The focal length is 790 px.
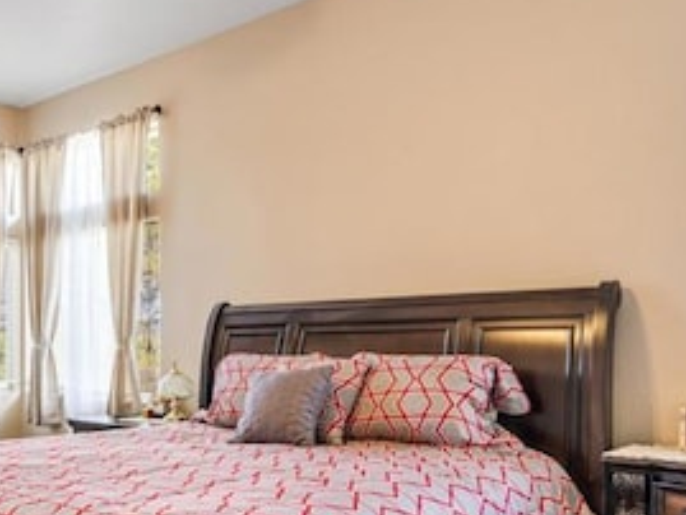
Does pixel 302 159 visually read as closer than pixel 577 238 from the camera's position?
No

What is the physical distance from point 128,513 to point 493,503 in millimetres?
1189

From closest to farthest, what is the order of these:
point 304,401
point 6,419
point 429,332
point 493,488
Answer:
point 493,488 < point 304,401 < point 429,332 < point 6,419

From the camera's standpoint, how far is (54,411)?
206 inches

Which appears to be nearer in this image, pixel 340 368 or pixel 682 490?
pixel 682 490

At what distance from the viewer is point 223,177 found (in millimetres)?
4701

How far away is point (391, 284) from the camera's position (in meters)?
4.03

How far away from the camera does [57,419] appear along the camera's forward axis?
5.21 m

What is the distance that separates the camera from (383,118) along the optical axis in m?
4.14

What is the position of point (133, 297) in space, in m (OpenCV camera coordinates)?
(-1.35, 0.25, 4.92)

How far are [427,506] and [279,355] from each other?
199cm

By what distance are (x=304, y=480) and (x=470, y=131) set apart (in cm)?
217

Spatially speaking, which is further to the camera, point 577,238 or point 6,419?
point 6,419

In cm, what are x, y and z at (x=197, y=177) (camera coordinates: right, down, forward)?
(-90, -49, 481)

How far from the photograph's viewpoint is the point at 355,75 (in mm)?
4255

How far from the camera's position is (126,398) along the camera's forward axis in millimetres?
4884

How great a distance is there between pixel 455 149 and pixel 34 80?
3.07 meters

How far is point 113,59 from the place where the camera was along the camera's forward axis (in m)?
5.09

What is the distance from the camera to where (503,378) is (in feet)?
10.9

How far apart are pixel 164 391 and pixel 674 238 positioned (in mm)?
2637

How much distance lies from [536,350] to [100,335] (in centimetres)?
298

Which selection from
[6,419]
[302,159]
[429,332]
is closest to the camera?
[429,332]

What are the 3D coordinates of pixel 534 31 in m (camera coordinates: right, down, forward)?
(0.78, -0.95, 3.77)
